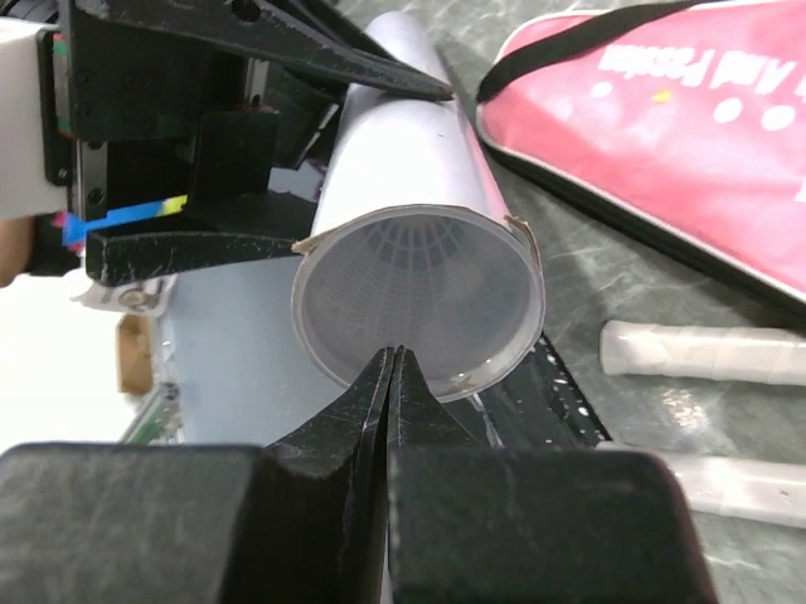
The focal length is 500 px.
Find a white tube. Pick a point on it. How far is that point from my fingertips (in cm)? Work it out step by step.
Where the fingertips would meet: pixel (394, 361), depth ≈ 14.9 cm
White tube: pixel (743, 352), depth ≈ 22.4 cm
Forward = object depth - fingertip depth = 22.4 - 14.9 = 7.5 cm
Right of the fingertips ≈ 15.7 cm
Down from the fingertips ≈ 0.6 cm
Straight-line distance = √(forward² + right² + down²) = √(7.5² + 15.7² + 0.6²) = 17.4 cm
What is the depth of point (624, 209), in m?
0.272
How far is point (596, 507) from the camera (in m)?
0.031
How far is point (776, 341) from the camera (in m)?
0.217
